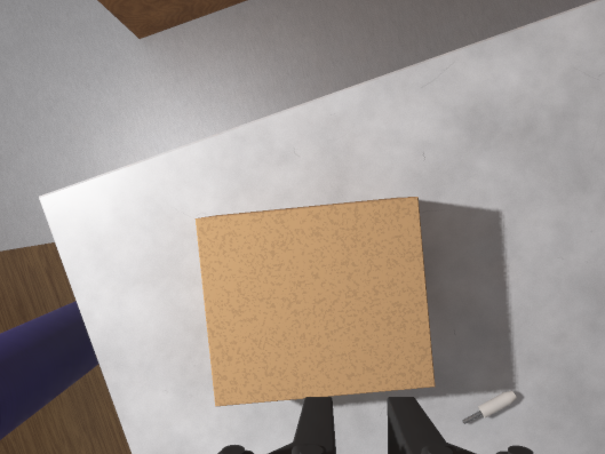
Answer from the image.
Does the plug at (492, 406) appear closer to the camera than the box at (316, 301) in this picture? no
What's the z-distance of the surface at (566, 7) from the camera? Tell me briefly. The distance between the lens and the surface at (566, 7) is 39.5 inches.
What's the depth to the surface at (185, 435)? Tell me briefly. From the lens, the surface at (185, 435) is about 17.1 inches away.
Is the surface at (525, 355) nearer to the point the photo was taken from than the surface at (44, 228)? yes
